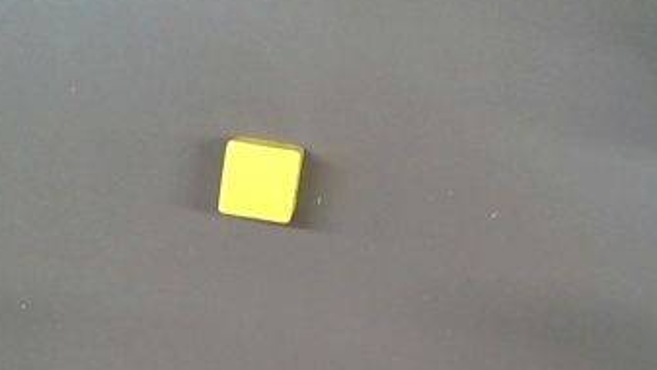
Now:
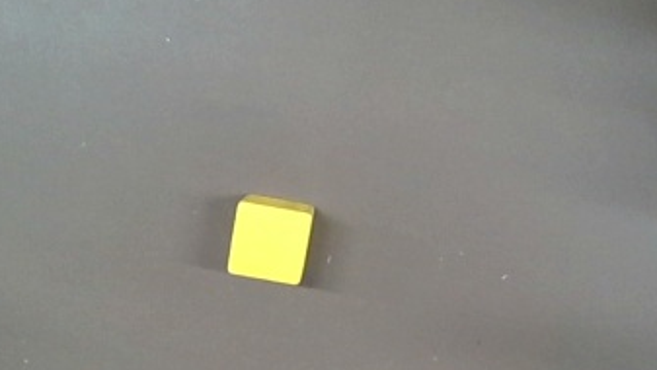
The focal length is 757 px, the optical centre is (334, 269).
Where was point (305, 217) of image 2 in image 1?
[294, 157]
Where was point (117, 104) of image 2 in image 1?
[105, 47]
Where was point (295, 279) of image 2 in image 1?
[285, 219]
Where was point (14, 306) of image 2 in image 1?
[9, 252]
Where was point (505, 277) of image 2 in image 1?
[494, 215]
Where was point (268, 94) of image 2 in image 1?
[255, 35]
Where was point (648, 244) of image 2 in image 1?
[636, 180]
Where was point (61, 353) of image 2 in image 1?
[56, 298]
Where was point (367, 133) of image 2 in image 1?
[354, 72]
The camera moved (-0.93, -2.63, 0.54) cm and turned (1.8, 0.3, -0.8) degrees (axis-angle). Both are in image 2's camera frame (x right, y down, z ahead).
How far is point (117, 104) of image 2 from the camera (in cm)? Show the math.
In image 1: (105, 47)
Lens distortion: small
With the camera's turn undone = (105, 47) rotated by (-1.8, -0.3, 0.8) degrees = (106, 69)
Parallax in y = 69 − 104 = -35 px
Pixels from centre = 69 − 269 = -200 px
Depth = (focal length × move down − pixels from centre × move ahead) / parallax = (757 × (-2.63) − (-200) × 0.54) / (-35) = (-1990.91 − (-108)) / (-35) = -1882.91 / (-35) = 53.8 cm
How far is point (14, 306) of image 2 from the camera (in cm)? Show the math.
In image 1: (9, 252)
Lens distortion: small
With the camera's turn undone = (9, 252) rotated by (-1.8, -0.3, 0.8) degrees = (4, 271)
Parallax in y = 271 − 306 = -35 px
Pixels from centre = 271 − 269 = 2 px
Depth = (focal length × move down − pixels from centre × move ahead) / parallax = (757 × (-2.63) − 2 × 0.54) / (-35) = (-1990.91 − 1.08) / (-35) = -1991.99 / (-35) = 56.9 cm
